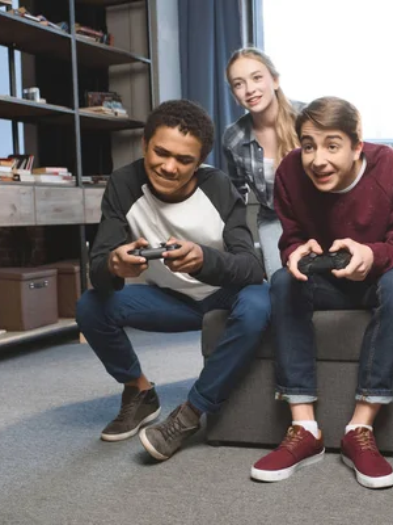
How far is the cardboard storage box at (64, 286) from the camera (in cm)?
365.4
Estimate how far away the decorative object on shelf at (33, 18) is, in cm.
338.0
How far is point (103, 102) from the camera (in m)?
3.980
